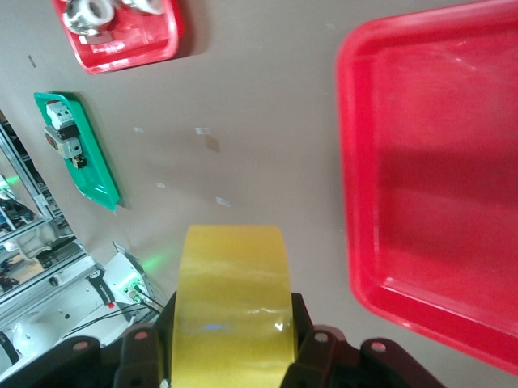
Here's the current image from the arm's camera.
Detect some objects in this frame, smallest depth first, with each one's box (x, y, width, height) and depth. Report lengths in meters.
1. red plastic tray: [338, 0, 180, 374]; 0.269 m
2. red plastic tray: [52, 0, 131, 74]; 0.490 m
3. green plastic tray: [34, 93, 86, 118]; 0.976 m

